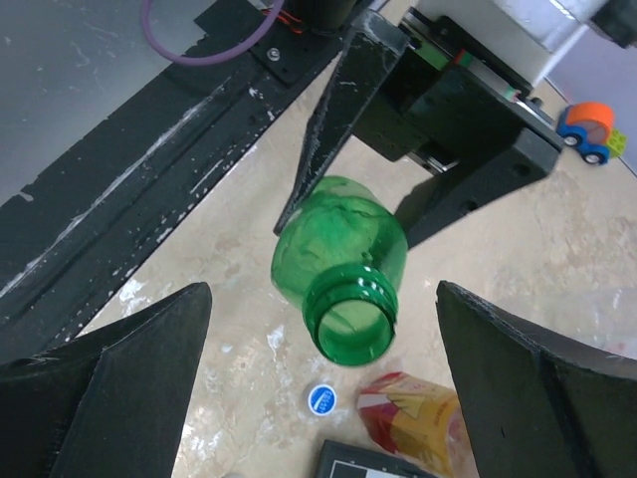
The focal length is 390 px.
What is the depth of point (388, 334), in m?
0.121
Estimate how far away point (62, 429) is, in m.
0.067
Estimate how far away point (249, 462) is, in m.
0.355
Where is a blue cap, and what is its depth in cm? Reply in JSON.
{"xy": [321, 398], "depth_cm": 37.4}
